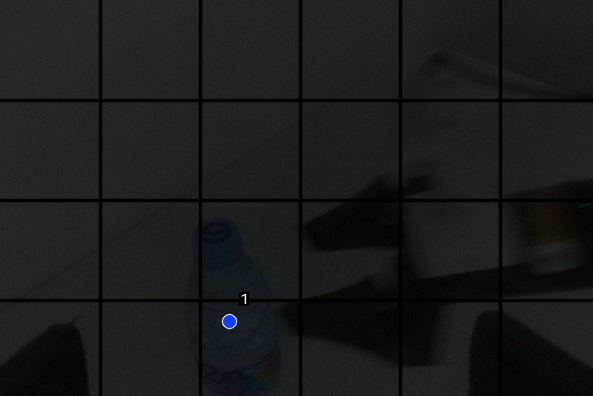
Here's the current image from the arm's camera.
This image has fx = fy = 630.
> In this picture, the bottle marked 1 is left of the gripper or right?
left
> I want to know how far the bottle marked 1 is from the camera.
around 40.9 centimetres
